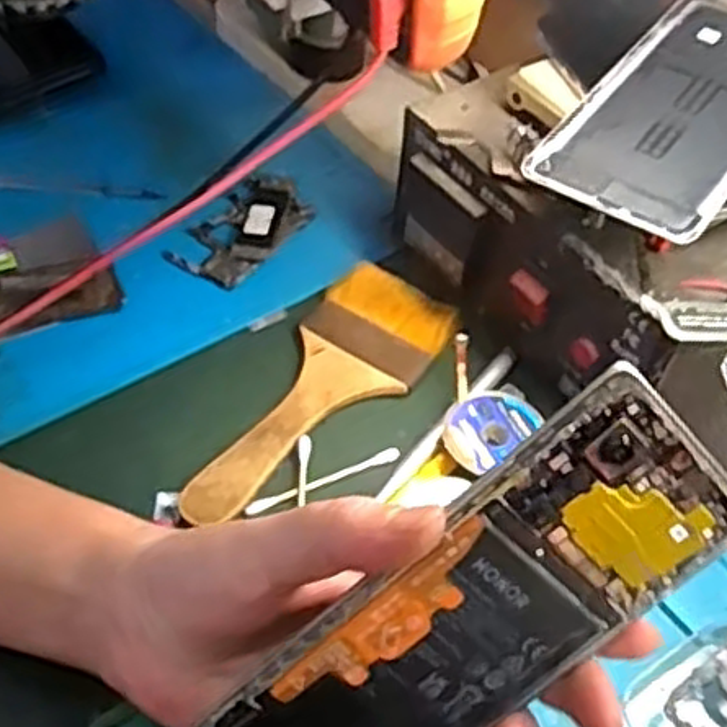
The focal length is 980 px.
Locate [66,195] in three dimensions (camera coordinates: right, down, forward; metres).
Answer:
(-0.156, -0.088, 0.523)

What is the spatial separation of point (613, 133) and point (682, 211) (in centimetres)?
5.1

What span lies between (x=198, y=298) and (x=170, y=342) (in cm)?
3.0

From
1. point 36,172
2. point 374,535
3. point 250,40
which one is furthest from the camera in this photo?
point 250,40

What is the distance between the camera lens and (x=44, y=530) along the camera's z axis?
326 mm

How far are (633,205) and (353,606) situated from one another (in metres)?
0.193

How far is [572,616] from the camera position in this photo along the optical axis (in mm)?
282

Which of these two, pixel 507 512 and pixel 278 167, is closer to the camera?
pixel 507 512

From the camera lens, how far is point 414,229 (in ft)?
1.556

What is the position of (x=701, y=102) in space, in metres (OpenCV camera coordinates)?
(0.140, -0.108, 0.412)

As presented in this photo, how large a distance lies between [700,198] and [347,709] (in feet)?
0.746

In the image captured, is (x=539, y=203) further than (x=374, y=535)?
Yes

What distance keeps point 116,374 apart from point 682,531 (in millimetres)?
270

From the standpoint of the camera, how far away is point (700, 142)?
1.294 ft

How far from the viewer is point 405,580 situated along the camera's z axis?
0.266 meters

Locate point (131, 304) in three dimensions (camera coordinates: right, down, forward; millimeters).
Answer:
(-112, -28, 478)

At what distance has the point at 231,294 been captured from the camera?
484mm

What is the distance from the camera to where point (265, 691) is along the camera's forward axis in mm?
275

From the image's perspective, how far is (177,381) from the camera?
452mm

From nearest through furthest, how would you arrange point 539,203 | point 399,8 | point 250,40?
point 399,8, point 539,203, point 250,40

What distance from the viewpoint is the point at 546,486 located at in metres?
0.262

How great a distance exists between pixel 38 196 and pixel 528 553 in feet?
1.180

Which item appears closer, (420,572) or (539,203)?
(420,572)
